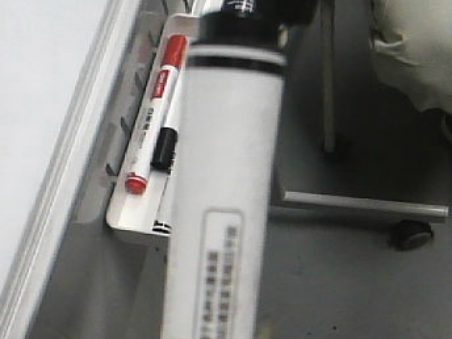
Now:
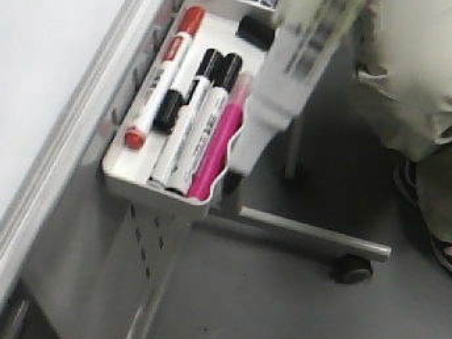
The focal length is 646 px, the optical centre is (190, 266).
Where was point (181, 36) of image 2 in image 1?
[167, 69]
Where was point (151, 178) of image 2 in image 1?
[157, 222]
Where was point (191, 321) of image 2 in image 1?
hidden
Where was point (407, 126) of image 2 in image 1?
[436, 89]
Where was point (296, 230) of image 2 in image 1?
[344, 205]
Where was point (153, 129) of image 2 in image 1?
[152, 170]
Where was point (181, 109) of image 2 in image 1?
[177, 146]
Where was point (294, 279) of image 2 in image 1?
[352, 254]
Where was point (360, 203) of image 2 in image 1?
[410, 163]
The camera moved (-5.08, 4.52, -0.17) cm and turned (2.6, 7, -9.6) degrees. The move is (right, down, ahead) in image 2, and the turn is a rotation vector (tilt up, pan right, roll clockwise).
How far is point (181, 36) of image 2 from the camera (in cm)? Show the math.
Same point in image 1: (167, 69)
Lens distortion: small
With the camera's turn undone = (167, 69) rotated by (-2.6, -7, 9.6) degrees = (119, 91)
Shift in x = 119 - 181 = -62 px
Pixels from centre = 119 - 190 = -71 px
Depth = (focal length · move right - pixels from centre · move ahead) / shift = (646 · (-5.08) - (-71) · (-0.17)) / (-62) = (-3281.68 - 12.07) / (-62) = -3293.75 / (-62) = 53.1 cm
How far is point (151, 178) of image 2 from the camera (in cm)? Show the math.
Same point in image 1: (157, 222)
Lens distortion: small
With the camera's turn undone = (157, 222) rotated by (-2.6, -7, 9.6) degrees = (83, 239)
Shift in x = 83 - 151 = -68 px
Pixels from centre = 83 - 190 = -107 px
Depth = (focal length · move right - pixels from centre · move ahead) / shift = (646 · (-5.08) - (-107) · (-0.17)) / (-68) = (-3281.68 - 18.19) / (-68) = -3299.87 / (-68) = 48.5 cm
